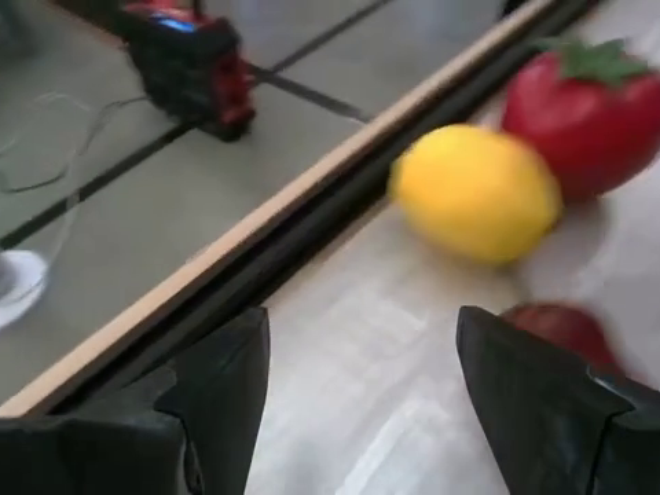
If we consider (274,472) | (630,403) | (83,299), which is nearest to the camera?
(630,403)

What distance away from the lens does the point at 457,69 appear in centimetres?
27.7

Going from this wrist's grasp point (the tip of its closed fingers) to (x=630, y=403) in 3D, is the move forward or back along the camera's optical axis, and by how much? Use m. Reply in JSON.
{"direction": "back", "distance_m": 0.048}

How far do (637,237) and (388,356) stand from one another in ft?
0.43

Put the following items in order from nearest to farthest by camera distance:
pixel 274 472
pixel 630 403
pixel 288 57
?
pixel 630 403 → pixel 274 472 → pixel 288 57

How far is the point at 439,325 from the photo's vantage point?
7.18 inches

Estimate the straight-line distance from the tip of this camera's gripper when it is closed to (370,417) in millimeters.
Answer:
65

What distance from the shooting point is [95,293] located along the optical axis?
125.3cm

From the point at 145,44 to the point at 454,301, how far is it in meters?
1.71

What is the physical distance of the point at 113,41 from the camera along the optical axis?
2.24 meters

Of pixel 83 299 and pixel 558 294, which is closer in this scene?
pixel 558 294

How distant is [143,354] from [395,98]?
1754 millimetres

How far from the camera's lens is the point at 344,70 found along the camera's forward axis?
1.92 m

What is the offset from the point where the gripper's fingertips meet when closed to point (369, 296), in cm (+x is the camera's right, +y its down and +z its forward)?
(0.9, 0.1, 8.4)

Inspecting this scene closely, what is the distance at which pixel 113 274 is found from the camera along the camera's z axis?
1.30 meters

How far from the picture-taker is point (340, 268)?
0.666ft

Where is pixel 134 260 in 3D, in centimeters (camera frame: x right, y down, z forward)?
(-58.9, 3.9, 132.2)

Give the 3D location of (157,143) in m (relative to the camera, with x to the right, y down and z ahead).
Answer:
(-0.655, -0.393, 1.675)

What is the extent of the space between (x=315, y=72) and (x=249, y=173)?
2.232ft

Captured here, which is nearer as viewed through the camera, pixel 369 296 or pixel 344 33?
pixel 369 296

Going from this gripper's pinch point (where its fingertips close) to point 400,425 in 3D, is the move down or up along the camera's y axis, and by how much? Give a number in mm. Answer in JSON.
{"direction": "down", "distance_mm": 43}

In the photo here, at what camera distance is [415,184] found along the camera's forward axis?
18.2 centimetres

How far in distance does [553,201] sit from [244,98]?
1.55 metres

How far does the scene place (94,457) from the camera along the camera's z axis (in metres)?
0.04

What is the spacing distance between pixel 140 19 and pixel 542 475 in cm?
175.6

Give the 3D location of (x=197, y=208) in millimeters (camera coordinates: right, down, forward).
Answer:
(-433, -127, 1444)

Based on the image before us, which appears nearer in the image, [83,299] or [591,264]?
[591,264]
